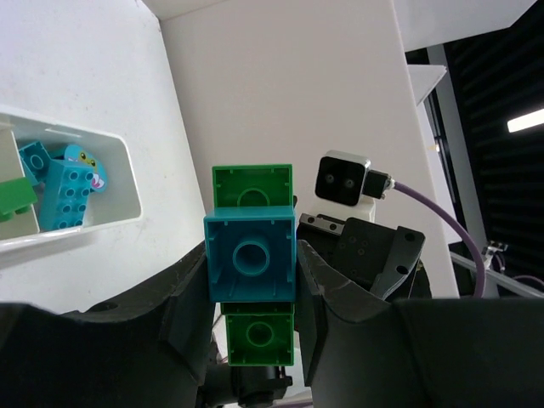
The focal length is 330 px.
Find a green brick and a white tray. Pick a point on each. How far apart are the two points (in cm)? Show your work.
Green brick: pixel (240, 186), depth ~ 13.9 cm
White tray: pixel (114, 207), depth ~ 37.7 cm
Offset across the image ~ 16.9 cm
Depth offset = 37.7 - 13.9 = 23.8 cm
Straight-line distance = sqrt(offset across the image**2 + depth offset**2) = sqrt(16.9**2 + 23.8**2) = 29.2 cm
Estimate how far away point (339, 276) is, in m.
0.098
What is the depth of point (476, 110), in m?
3.770
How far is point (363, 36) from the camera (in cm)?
76.7
